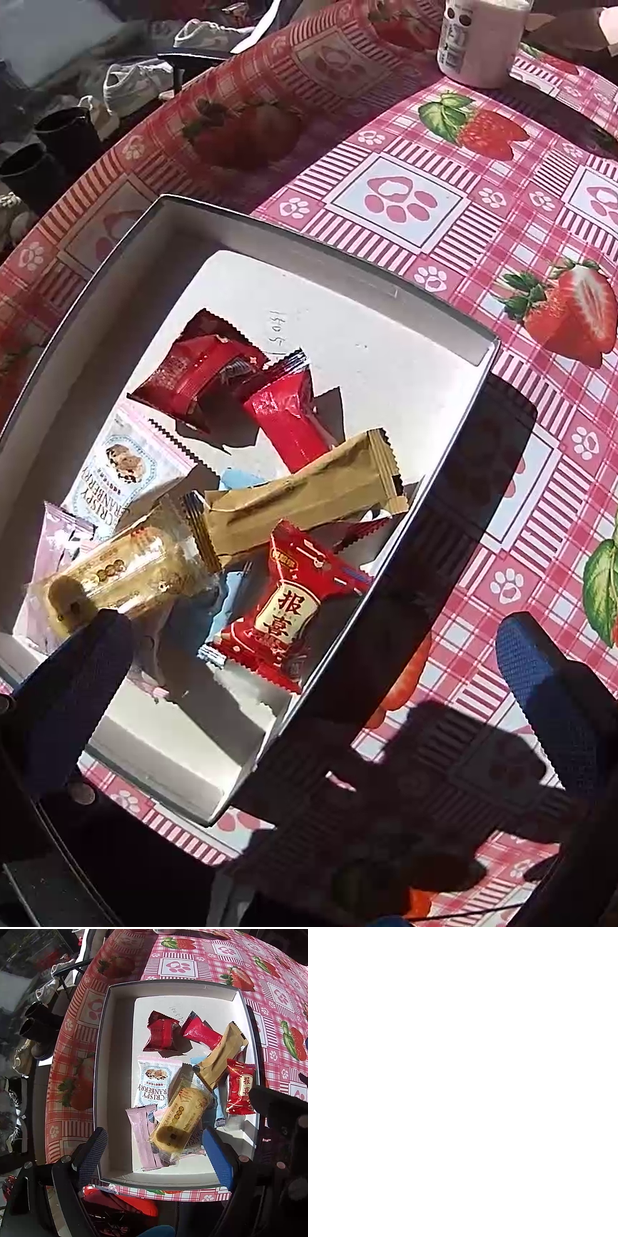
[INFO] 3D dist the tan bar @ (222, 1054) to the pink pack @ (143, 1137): 14.1 cm
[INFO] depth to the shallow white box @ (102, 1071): 18.8 cm
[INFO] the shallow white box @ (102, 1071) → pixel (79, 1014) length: 10.1 cm
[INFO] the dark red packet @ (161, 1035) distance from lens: 17.4 cm
